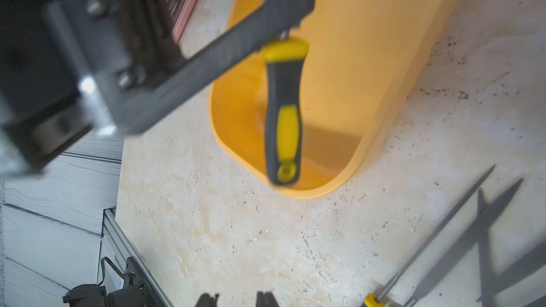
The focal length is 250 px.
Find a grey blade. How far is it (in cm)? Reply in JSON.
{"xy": [490, 215], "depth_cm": 15.3}
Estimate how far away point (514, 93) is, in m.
0.147
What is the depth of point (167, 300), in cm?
43.7
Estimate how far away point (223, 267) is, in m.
0.332
